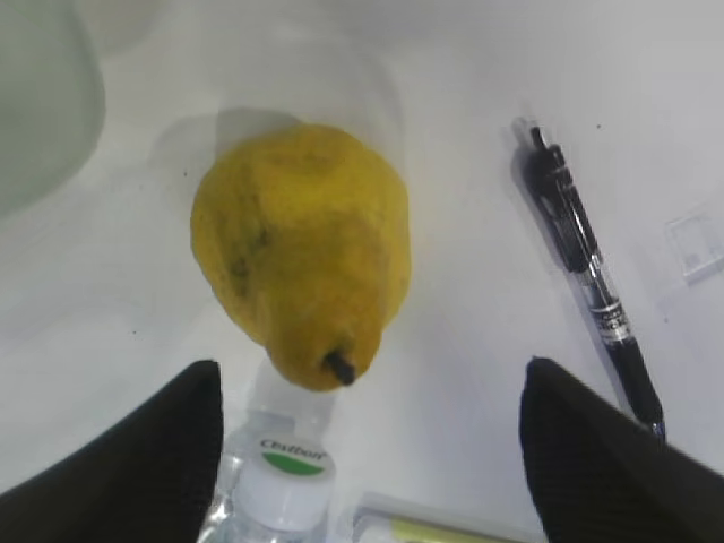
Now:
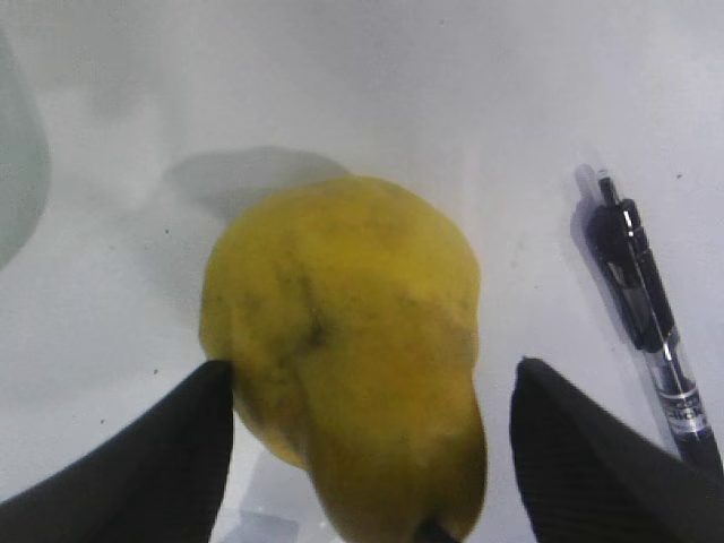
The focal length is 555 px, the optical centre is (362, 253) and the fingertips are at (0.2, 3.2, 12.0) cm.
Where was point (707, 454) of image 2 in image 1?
[632, 359]
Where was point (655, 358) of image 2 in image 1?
[584, 277]
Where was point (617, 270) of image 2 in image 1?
[548, 204]
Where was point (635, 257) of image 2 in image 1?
[561, 190]
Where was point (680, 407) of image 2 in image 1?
[606, 319]
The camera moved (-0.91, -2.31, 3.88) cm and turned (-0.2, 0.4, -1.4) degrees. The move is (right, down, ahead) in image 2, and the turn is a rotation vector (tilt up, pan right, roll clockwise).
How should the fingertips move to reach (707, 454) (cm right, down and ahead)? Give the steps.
Same point in image 1: (632, 359)
Lens distortion: small
Corrected for the turn = (632, 359) rotated by (0.2, -0.4, 1.4) degrees = (624, 363)
Shift in y = 363 − 454 = -91 px
Pixels from centre = 363 − 253 = 110 px
Depth = (focal length × move down − pixels from centre × move ahead) ÷ shift = (555 × (-2.31) − 110 × 3.88) ÷ (-91) = (-1282.05 − 426.8) ÷ (-91) = -1708.85 ÷ (-91) = 18.8 cm
Right of the camera = (x − centre x) × depth ÷ focal length = (707 − 362) × 18.8 ÷ 555 = 11.7 cm
Down from the camera = (y − centre y) × depth ÷ focal length = (454 − 253) × 18.8 ÷ 555 = 6.8 cm
From the fingertips = (right, down, depth) − fingertips = (11.7, 6.8, 18.8) − (0.2, 3.2, 12.0) = (11.5, 3.6, 6.8) cm
Is that point where the fingertips would close? no
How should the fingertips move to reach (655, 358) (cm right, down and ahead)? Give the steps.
Same point in image 1: (584, 277)
Lens distortion: small
Corrected for the turn = (584, 277) rotated by (0.2, -0.4, 1.4) degrees = (579, 280)
Shift in y = 280 − 358 = -78 px
Pixels from centre = 280 − 253 = 27 px
Depth = (focal length × move down − pixels from centre × move ahead) ÷ shift = (555 × (-2.31) − 27 × 3.88) ÷ (-78) = (-1282.05 − 104.76) ÷ (-78) = -1386.81 ÷ (-78) = 17.8 cm
Right of the camera ≈ 9.3 cm
Down from the camera ≈ 3.3 cm
From the fingertips = (right, down, depth) − fingertips = (9.3, 3.3, 17.8) − (0.2, 3.2, 12.0) = (9.1, 0.1, 5.8) cm
Is that point where the fingertips would close? no
